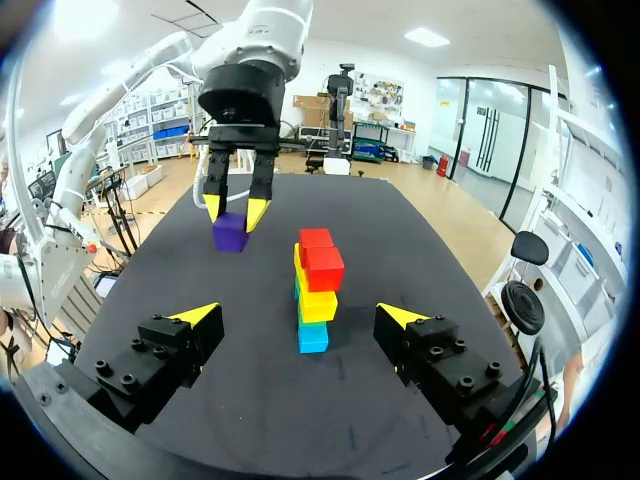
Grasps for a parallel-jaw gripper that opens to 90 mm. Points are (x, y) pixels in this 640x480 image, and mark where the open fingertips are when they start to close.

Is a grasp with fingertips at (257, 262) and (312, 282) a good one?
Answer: No

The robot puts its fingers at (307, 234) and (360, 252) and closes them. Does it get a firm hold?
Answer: No

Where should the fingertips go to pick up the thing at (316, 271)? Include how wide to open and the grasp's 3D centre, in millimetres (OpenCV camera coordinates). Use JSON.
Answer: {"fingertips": [[289, 261], [346, 278]], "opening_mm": 64, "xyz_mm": [11, 38, 218]}

